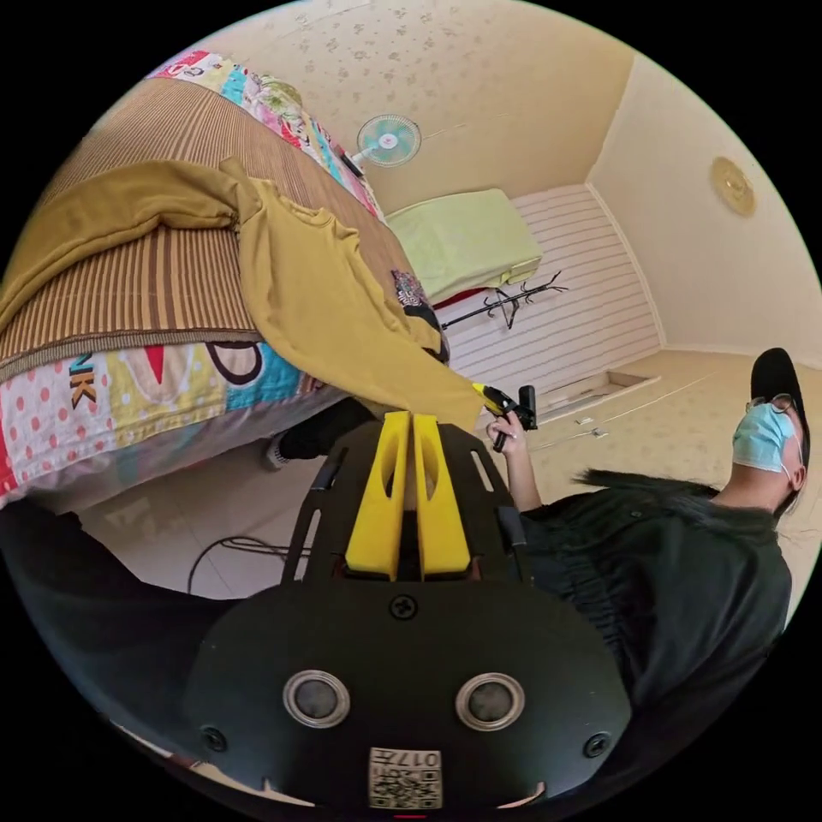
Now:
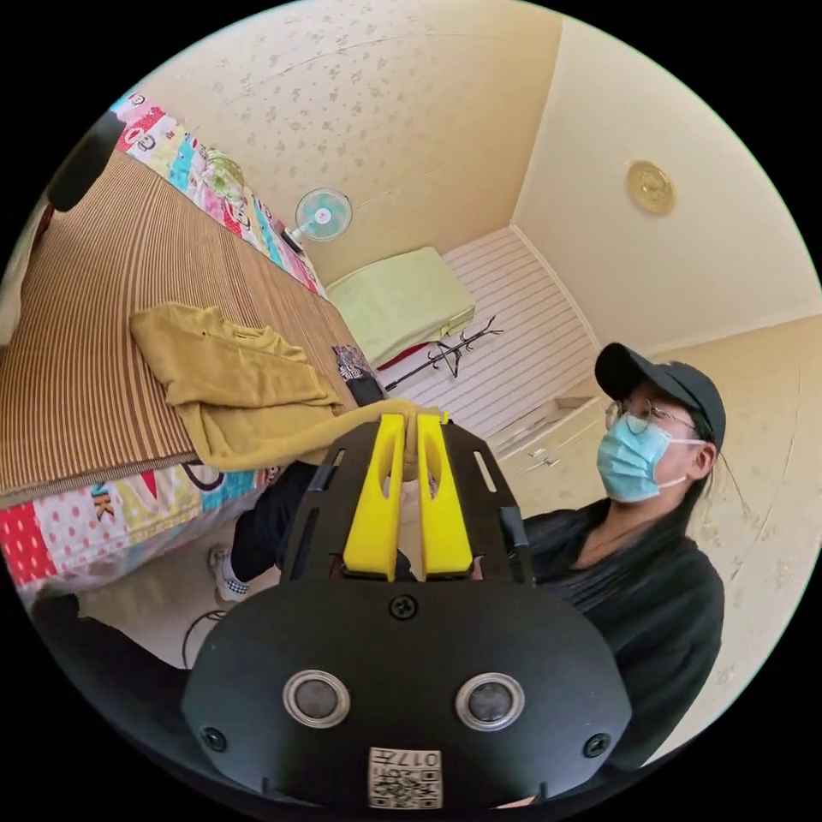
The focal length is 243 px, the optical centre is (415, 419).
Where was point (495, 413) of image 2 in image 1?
[544, 373]
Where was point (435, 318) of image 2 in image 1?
[496, 264]
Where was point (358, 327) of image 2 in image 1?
[414, 261]
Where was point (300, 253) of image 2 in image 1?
[361, 178]
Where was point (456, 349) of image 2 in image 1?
[515, 299]
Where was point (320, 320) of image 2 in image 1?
[380, 242]
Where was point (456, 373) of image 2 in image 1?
[511, 325]
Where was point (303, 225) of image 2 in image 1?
[365, 150]
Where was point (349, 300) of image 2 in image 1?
[409, 232]
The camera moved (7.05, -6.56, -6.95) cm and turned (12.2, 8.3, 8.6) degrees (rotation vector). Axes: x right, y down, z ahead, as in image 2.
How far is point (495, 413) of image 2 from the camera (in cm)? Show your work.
In image 1: (544, 373)
Lens distortion: too large to triangulate
Depth ≈ 287.1 cm
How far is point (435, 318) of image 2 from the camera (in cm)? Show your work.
In image 1: (496, 264)
Lens distortion: too large to triangulate
Depth ≈ 241.6 cm
